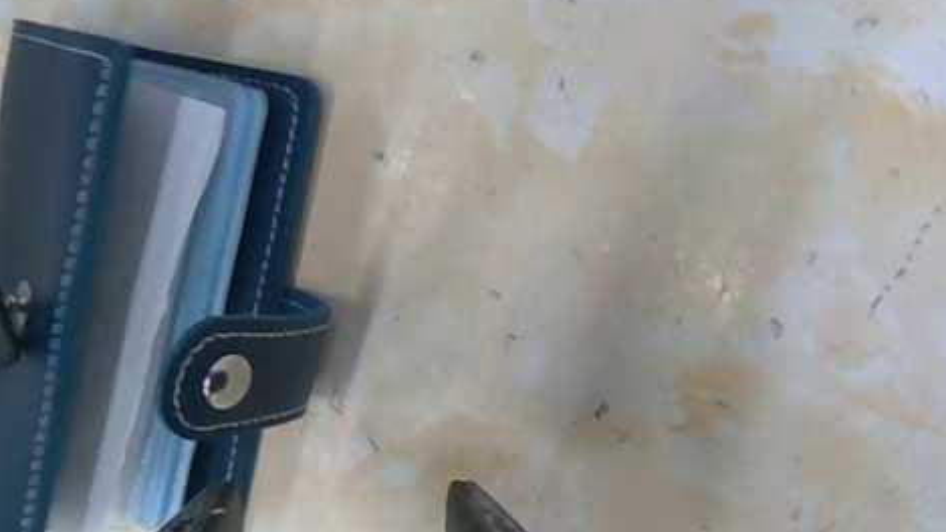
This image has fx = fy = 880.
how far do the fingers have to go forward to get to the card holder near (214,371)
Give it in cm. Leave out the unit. 1.4
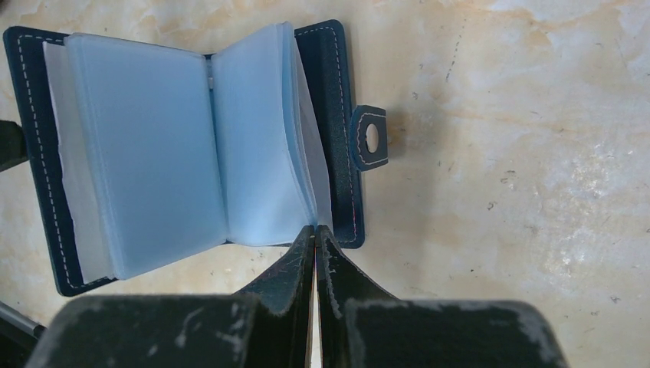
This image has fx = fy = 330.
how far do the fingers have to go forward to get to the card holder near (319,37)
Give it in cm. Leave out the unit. 6.4
